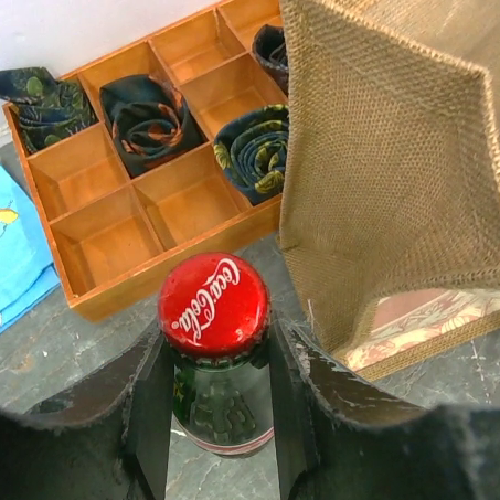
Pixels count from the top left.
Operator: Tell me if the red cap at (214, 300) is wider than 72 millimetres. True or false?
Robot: false
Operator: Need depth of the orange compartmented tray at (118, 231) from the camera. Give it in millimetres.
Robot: approx. 424 millimetres
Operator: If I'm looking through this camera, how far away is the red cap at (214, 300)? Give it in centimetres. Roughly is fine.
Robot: approx. 12 centimetres
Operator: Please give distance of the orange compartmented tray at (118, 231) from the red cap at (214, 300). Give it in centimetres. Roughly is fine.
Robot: approx. 33 centimetres
